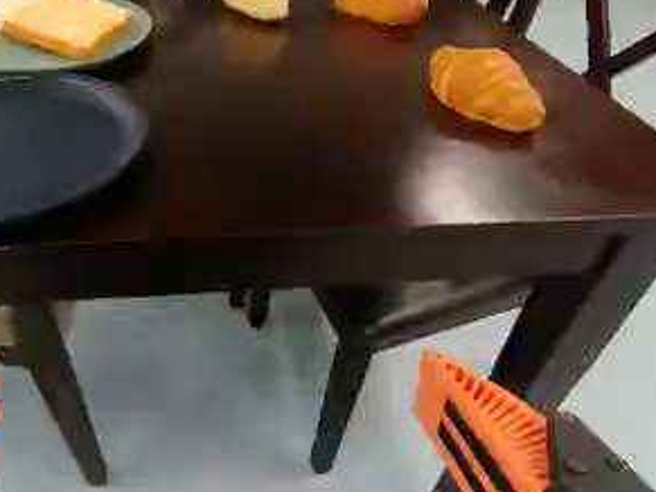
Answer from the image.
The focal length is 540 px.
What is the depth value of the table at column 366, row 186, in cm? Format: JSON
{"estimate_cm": 42.9}
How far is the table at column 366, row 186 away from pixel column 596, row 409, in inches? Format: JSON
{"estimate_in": 37.1}
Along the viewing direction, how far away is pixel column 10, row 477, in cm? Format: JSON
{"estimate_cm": 81.4}
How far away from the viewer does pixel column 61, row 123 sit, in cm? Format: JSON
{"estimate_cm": 43.3}
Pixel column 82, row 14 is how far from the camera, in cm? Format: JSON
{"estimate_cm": 56.7}
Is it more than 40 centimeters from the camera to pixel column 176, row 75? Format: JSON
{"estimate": true}
